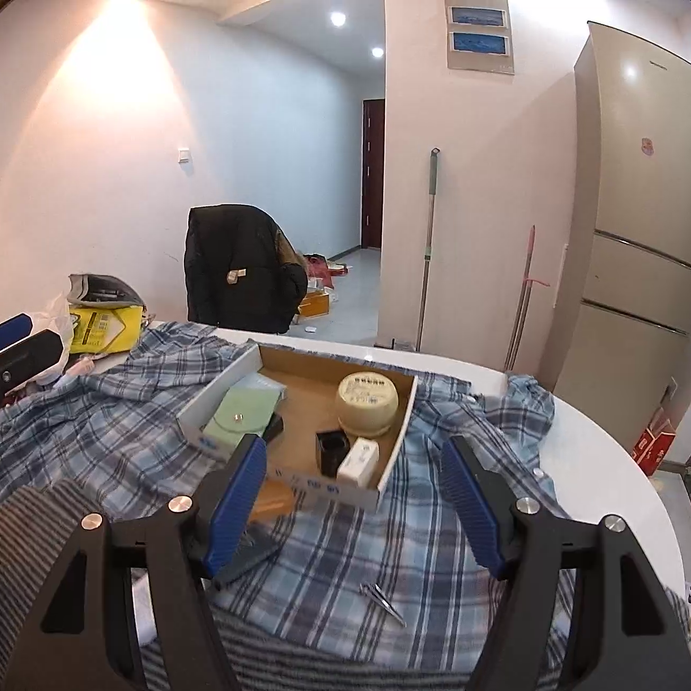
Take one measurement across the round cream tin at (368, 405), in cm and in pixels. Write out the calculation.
Real span ≈ 7.2 cm
Edge pixels: (335, 405), (398, 405)
Apparent span = 398 - 335 = 63 px
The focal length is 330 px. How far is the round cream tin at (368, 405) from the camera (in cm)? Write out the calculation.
Distance from the camera = focal length · real span / apparent span = 330 · 7.2 / 63 = 37.7 cm
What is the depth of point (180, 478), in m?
0.31
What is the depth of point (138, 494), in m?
0.28
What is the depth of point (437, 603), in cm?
20.3
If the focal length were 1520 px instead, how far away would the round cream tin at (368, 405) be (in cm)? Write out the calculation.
Distance from the camera = focal length · real span / apparent span = 1520 · 7.2 / 63 = 173.7 cm
